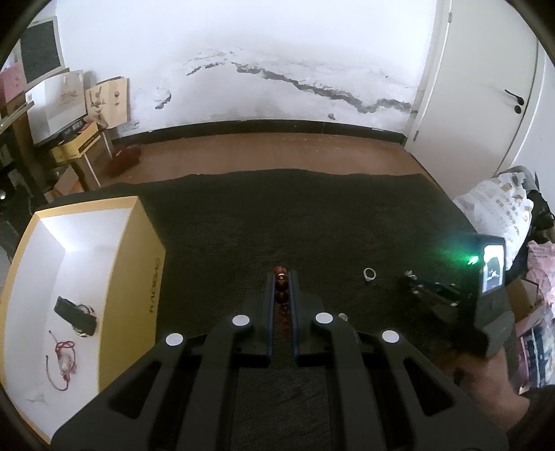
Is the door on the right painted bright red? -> No, it's white.
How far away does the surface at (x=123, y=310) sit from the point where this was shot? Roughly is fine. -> approx. 14 centimetres
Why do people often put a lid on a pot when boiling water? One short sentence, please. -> A lid traps heat and steam, so the water boils faster.
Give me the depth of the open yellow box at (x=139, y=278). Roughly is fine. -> approx. 19 centimetres
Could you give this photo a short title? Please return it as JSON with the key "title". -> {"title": "Small Items on a Dark Surface by a Cracked Wall"}
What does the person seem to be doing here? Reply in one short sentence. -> Someone seems to be using a hand-held device to handle small objects on a dark surface.
